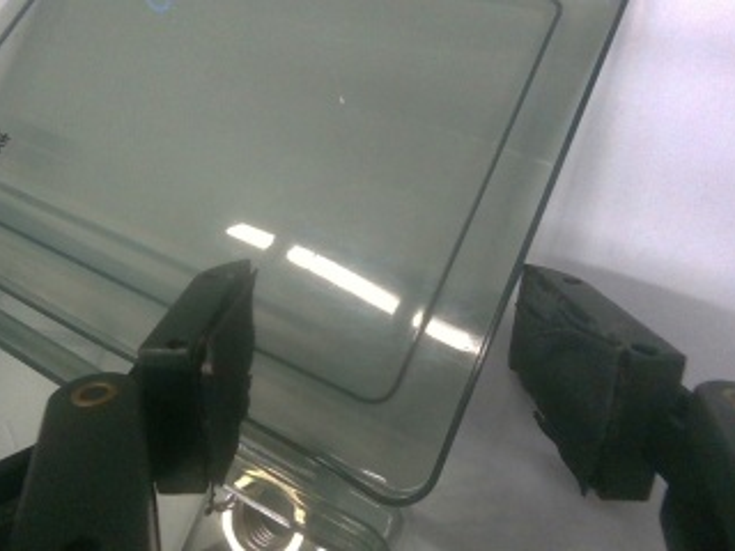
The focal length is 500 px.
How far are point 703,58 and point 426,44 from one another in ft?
0.203

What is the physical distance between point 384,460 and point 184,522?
0.153ft

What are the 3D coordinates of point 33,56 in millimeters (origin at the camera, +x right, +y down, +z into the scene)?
(-119, -79, 170)

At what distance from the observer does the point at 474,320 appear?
0.106 meters

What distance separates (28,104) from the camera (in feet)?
0.543

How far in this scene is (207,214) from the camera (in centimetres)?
13.8

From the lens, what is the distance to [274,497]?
0.114 m

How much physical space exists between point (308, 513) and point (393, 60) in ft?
0.373

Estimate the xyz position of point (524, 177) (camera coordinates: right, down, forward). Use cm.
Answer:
(3.6, -2.2, 11.7)

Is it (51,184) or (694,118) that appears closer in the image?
(694,118)

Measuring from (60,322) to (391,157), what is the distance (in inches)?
4.30

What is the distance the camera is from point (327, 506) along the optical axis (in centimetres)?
11.1

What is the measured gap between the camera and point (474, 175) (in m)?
0.120

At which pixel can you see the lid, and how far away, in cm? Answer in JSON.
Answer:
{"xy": [240, 173], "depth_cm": 13.8}

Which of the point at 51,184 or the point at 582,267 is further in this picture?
the point at 51,184

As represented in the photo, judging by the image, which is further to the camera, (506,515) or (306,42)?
(306,42)

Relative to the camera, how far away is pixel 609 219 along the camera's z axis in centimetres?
11.2

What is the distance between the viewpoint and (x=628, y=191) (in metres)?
0.112
